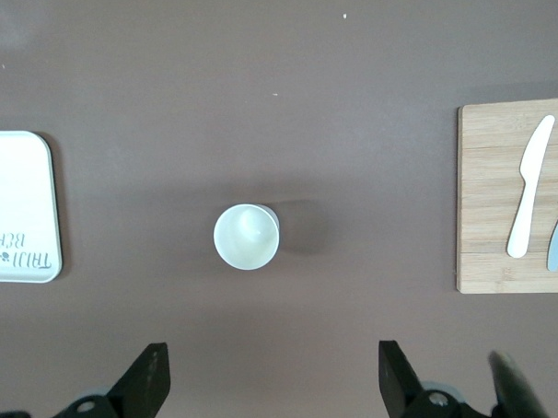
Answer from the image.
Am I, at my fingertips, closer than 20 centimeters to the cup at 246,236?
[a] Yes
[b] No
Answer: b
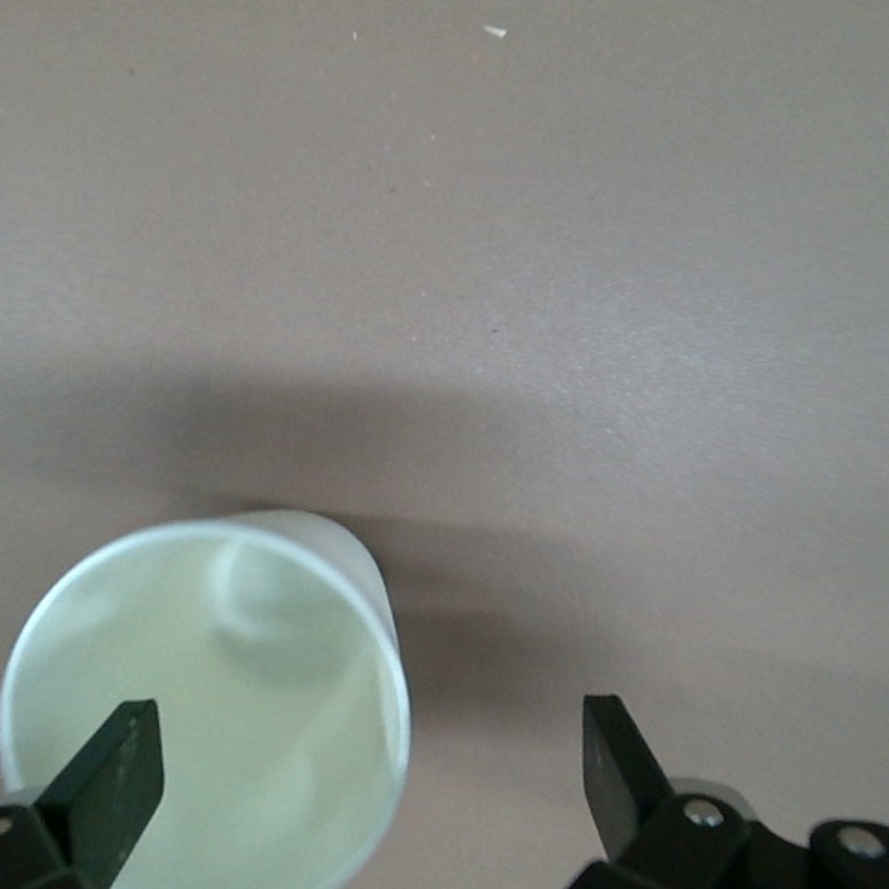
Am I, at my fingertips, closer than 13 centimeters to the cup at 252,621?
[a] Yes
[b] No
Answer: a
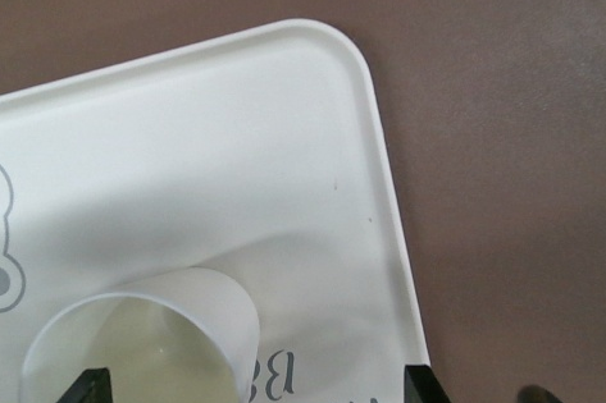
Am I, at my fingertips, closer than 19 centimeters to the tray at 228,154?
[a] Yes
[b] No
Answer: a
